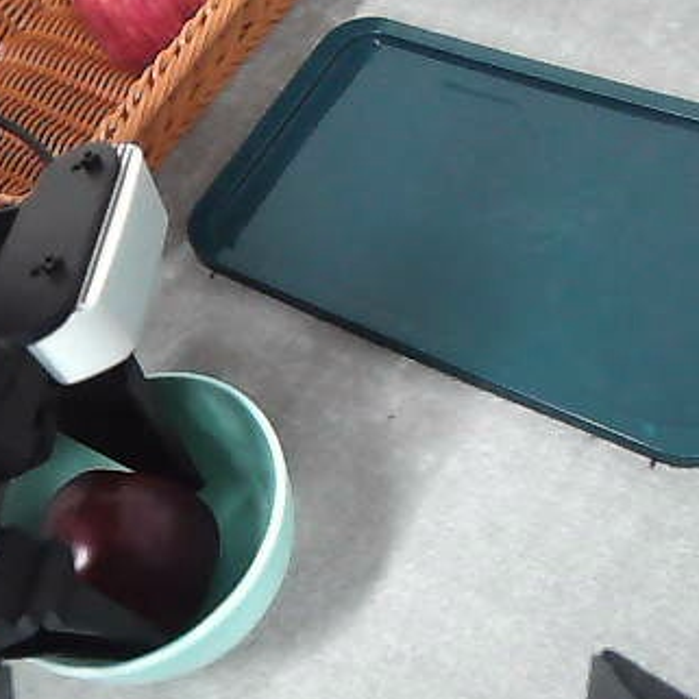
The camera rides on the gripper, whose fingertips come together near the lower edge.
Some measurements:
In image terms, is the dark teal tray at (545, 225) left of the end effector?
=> nope
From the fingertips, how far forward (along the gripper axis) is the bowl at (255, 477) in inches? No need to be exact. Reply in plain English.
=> 9 in or so.
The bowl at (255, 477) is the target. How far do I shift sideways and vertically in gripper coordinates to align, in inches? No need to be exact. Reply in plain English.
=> It's 1 in to the left and 3 in down.
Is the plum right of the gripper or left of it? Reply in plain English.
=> Left for the plum.
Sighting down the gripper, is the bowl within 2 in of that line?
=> nope
